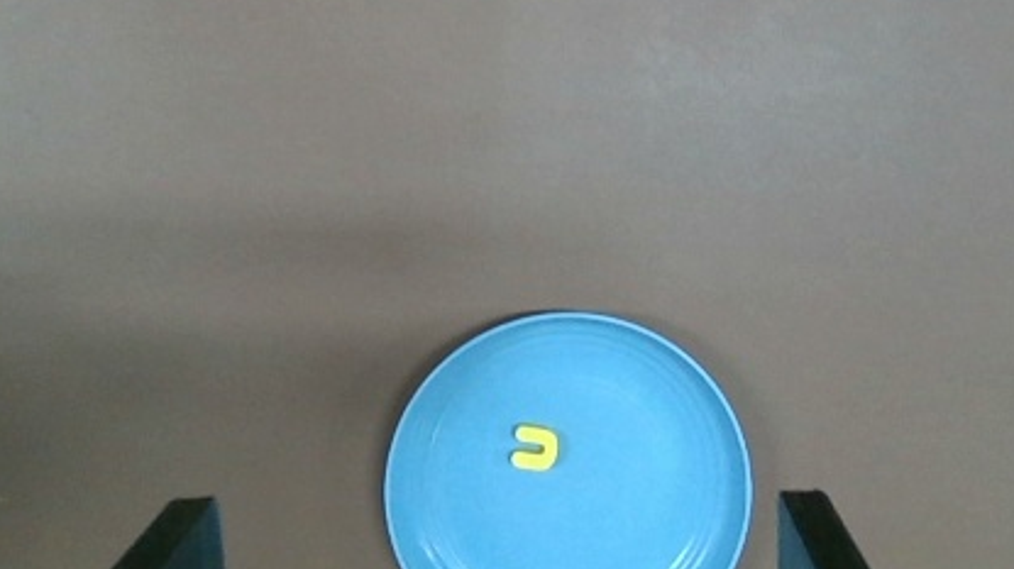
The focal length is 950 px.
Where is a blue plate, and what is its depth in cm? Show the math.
Location: (568, 465)
Edges: (384, 492), (751, 492)
Span in pixels = 751 - 384 = 367 px
Actual span ≈ 19.9 cm
Depth = focal length * actual span / span in pixels = 950 * 19.9 / 367 = 51.5 cm
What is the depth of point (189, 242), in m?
0.530
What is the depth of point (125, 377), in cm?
53.1
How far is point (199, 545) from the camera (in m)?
0.139
